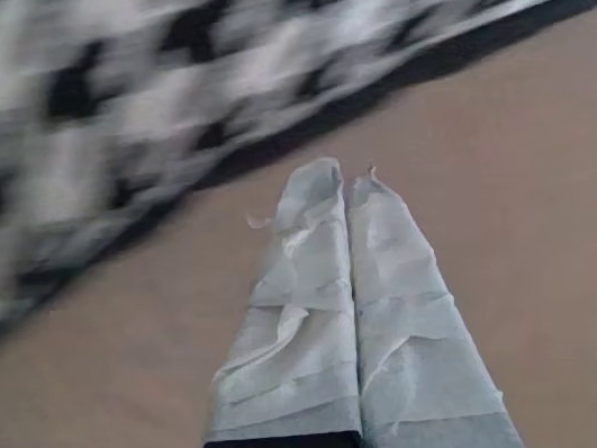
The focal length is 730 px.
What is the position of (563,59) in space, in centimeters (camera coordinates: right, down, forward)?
(12.4, -7.8, 34.9)

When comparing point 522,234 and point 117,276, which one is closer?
point 117,276

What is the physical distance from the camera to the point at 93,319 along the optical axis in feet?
0.892

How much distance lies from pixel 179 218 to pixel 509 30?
0.174m

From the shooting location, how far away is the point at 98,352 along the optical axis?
0.273 m

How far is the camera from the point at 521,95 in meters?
0.341

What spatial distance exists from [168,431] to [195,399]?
16 mm

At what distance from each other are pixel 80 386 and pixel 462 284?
172 mm

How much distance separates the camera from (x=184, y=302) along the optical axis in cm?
28.5

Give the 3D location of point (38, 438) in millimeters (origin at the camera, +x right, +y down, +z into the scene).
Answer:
(-97, 80, 267)

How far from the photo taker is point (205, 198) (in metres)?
0.287

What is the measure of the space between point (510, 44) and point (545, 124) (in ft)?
0.135

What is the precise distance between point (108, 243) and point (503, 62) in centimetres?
19.4

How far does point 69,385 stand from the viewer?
27.0 centimetres

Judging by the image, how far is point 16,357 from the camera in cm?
26.2

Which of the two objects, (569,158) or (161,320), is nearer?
(161,320)

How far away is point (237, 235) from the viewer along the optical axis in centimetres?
29.3

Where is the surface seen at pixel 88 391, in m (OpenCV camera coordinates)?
(-0.080, 0.063, 0.273)

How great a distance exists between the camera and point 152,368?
28.2 centimetres

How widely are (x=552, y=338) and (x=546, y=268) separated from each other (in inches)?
1.34
